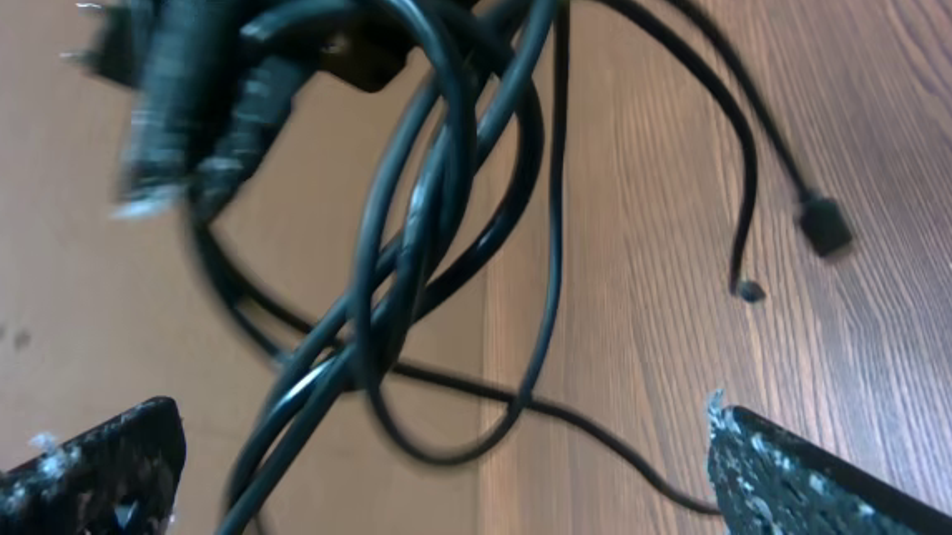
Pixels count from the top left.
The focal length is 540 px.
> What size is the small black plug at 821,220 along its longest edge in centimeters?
5.0 centimeters
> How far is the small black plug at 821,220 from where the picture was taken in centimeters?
43.5 centimeters
